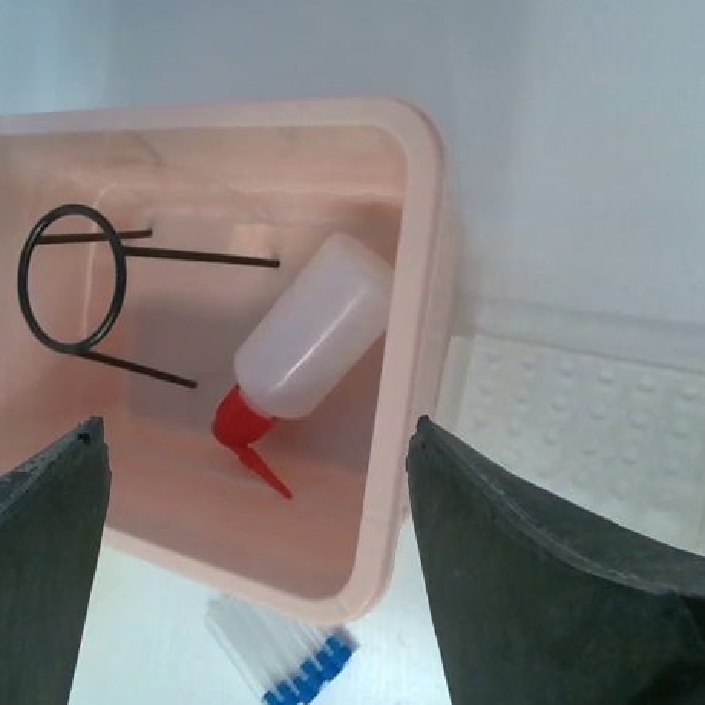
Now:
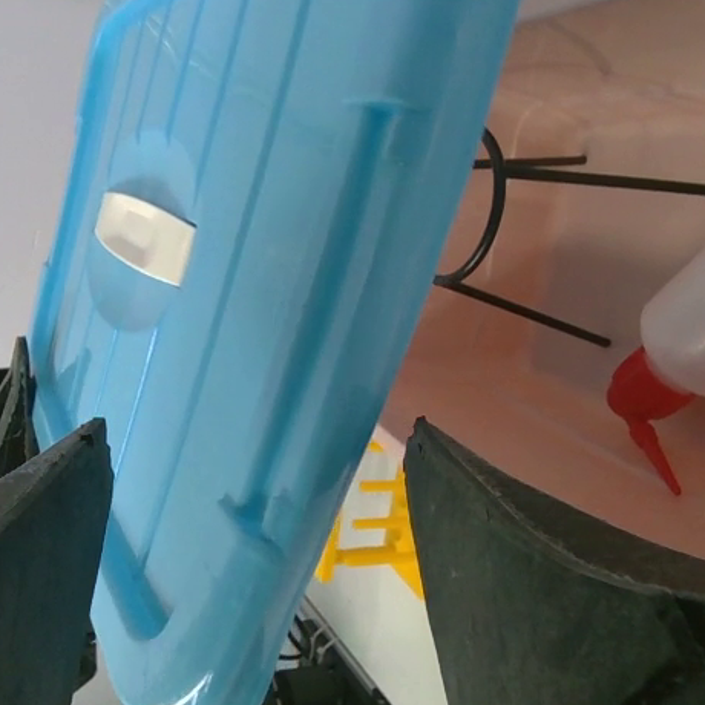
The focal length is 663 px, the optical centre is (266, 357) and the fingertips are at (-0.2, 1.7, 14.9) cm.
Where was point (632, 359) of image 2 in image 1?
[230, 396]
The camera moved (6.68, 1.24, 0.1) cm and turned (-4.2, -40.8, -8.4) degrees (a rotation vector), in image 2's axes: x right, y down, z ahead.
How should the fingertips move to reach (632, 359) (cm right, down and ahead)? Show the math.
Same point in image 1: (230, 396)
Lens distortion: small
Corrected for the turn = (230, 396) rotated by (4.2, 40.8, 8.4) degrees = (772, 384)
Parallax in x = 772 − 632 = 140 px
Pixels from centre = 772 − 266 = 506 px
Depth = (focal length × move right − pixels from centre × move ahead) ÷ parallax = (663 × 6.68 − 506 × 0.1) ÷ 140 = (4428.84 − 50.6) ÷ 140 = 4378.24 ÷ 140 = 31.3 cm
Right of the camera = (x − centre x) × depth ÷ focal length = (632 − 266) × 31.3 ÷ 663 = 17.3 cm
Down from the camera = (y − centre y) × depth ÷ focal length = (359 − 357) × 31.3 ÷ 663 = 0.1 cm
Offset = (right, down, depth) − fingertips = (17.3, 0.1, 31.3) − (-0.2, 1.7, 14.9) = (17.5, -1.6, 16.4) cm
Is that point where the fingertips would close? no
